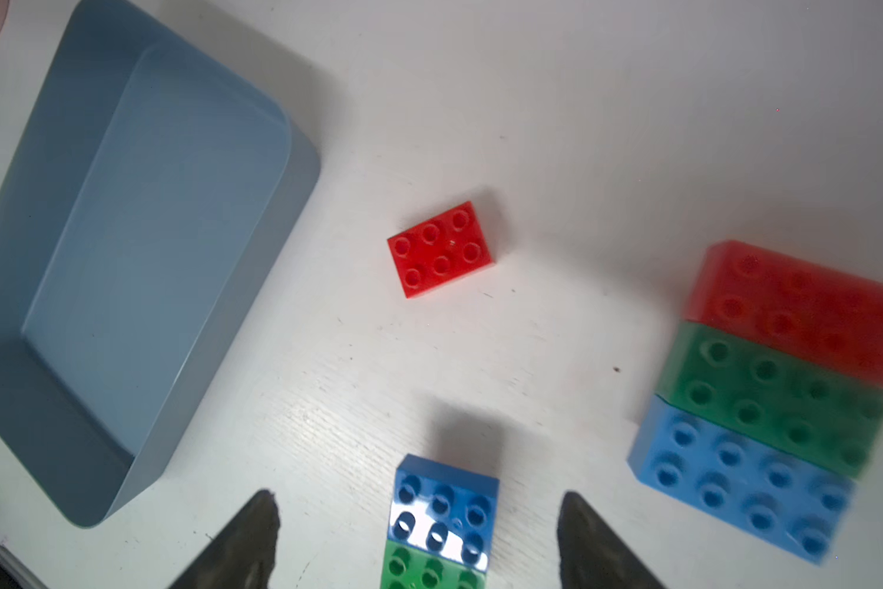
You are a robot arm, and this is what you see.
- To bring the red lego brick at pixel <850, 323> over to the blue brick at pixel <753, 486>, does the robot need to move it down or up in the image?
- down
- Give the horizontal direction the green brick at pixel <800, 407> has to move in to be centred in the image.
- left
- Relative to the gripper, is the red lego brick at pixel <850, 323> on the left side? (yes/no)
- no
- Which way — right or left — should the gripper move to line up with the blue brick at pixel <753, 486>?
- right
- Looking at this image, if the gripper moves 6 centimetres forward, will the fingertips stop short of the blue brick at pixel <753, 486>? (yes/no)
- no
